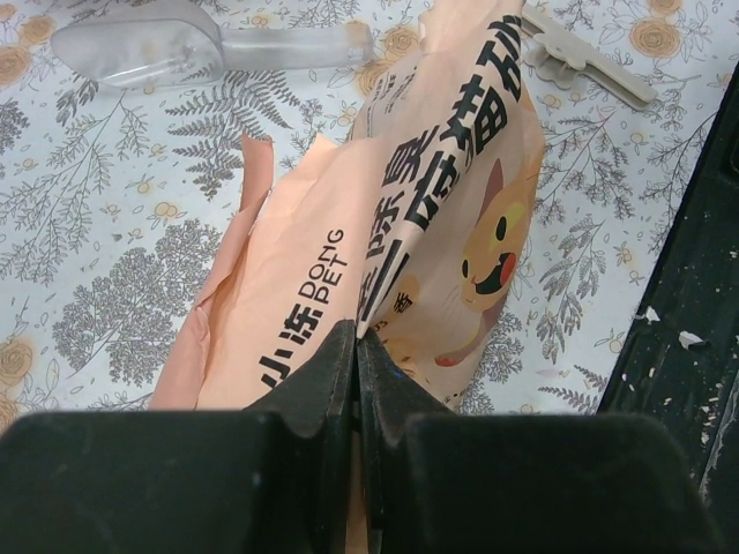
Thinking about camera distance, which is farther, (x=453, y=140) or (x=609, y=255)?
(x=609, y=255)

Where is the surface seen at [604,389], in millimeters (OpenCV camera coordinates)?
(154, 68, 282)

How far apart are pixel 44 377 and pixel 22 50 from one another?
0.917 feet

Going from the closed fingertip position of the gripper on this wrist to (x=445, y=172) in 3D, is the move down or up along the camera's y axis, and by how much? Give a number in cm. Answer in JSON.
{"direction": "up", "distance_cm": 5.1}

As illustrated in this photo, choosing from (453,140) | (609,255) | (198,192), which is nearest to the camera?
(453,140)

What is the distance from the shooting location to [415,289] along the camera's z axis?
15.5 centimetres

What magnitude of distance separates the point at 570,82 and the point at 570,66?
13 mm

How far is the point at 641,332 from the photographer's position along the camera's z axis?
294mm

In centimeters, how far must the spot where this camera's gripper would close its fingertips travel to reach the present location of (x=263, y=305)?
4.4

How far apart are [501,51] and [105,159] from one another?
30.9 centimetres

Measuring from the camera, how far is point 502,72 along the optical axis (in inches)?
5.86

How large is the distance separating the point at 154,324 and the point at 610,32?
1.362 ft

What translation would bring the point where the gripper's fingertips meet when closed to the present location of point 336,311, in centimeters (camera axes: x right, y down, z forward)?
(-0.7, -0.7, 1.5)

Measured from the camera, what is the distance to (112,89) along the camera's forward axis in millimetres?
361

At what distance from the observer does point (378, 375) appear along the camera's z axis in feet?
0.319

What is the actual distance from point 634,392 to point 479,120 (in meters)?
0.230

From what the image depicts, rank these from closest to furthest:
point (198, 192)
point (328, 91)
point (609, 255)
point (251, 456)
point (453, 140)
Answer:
point (251, 456) < point (453, 140) < point (609, 255) < point (198, 192) < point (328, 91)

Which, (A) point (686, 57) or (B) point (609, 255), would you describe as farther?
(A) point (686, 57)

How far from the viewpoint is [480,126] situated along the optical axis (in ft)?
0.478

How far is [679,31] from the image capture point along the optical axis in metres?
0.359

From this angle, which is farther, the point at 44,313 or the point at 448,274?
the point at 44,313

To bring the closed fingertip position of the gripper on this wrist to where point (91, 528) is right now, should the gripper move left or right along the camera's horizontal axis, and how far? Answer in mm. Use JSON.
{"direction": "left", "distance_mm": 16}

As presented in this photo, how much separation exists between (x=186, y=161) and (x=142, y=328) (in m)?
0.128

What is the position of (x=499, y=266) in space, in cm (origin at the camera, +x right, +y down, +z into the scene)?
(6.3, -0.7, 20.6)

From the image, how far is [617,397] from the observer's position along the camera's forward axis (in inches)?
11.15

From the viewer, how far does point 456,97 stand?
0.477 ft

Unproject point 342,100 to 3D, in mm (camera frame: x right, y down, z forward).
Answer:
(-14, -140, 350)
